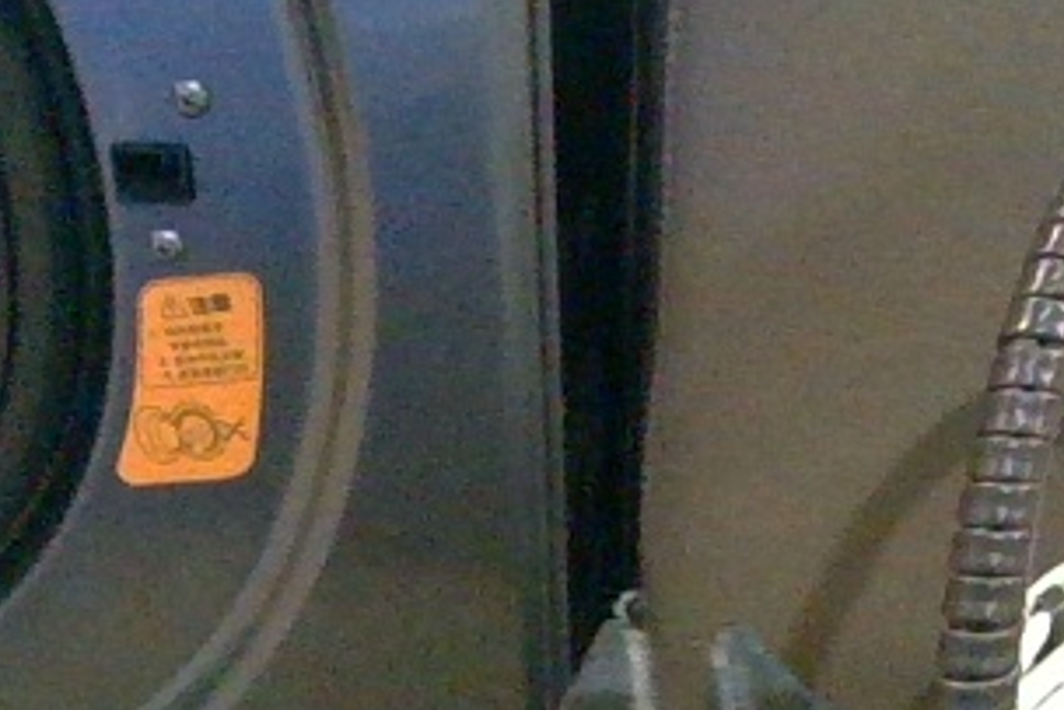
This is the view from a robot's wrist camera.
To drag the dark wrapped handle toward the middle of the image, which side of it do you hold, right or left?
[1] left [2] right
[1] left
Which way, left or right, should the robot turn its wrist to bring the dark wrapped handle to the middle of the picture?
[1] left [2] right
[2] right
